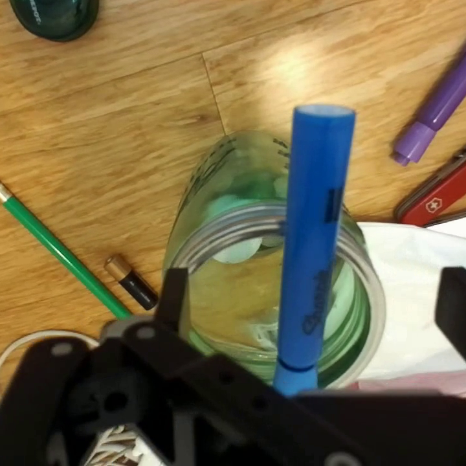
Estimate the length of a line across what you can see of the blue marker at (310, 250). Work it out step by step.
Physical size ~ 1.6 cm
Opposite edges: (284, 248), (334, 252)
Apparent size = sqrt((334 - 284)**2 + (252 - 248)**2) = 50 px
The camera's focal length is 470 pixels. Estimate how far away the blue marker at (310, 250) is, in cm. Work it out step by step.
Distance from the camera = focal length * physical size / apparent size = 470 * 1.6 / 50 = 15.0 cm
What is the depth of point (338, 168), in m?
0.141
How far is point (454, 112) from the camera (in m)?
0.312
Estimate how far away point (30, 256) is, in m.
0.357
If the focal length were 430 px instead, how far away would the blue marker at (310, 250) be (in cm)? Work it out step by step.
Distance from the camera = focal length * physical size / apparent size = 430 * 1.6 / 50 = 13.8 cm
